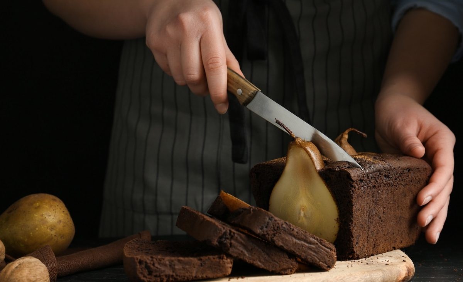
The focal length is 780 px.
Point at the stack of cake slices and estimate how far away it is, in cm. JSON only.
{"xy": [227, 245], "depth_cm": 66.7}
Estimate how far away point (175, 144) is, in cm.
97.3
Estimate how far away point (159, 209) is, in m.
0.982
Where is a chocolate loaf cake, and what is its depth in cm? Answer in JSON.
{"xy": [362, 200], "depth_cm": 73.9}
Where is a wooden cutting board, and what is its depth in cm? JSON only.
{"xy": [340, 272], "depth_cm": 69.3}
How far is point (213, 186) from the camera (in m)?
0.975
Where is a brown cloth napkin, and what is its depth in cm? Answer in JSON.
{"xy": [85, 257], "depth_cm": 75.2}
